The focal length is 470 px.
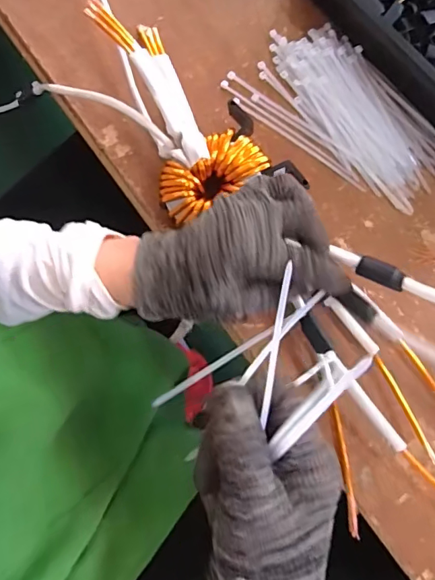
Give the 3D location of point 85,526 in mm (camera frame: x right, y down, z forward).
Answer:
(-116, 197, 479)

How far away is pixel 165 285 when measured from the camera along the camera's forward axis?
30.9cm

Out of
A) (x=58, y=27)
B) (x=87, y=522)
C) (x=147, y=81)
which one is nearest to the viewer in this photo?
(x=147, y=81)

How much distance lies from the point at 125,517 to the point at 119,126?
0.357 meters

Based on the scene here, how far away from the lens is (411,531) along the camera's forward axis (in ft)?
1.281

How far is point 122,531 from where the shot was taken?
488mm

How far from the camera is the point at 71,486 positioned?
481mm

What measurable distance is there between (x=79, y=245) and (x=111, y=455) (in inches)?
10.37

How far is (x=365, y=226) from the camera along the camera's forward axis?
1.360 ft

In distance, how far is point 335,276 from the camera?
319 mm

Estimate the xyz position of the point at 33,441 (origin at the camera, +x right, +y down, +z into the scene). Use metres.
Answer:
(-0.164, 0.126, 0.469)

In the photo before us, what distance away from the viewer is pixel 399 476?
0.395m

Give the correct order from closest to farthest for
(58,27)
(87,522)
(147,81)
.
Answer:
(147,81), (58,27), (87,522)

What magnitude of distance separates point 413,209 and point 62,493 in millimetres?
400

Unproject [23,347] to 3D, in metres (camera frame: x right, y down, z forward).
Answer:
(-0.193, 0.049, 0.500)

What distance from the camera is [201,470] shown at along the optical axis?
0.860ft

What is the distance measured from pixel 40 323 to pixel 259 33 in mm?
375

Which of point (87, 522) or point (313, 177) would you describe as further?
point (87, 522)

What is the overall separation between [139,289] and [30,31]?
29.7cm

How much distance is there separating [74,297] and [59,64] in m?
0.249

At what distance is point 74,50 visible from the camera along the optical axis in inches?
16.47

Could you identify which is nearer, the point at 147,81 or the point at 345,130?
the point at 147,81
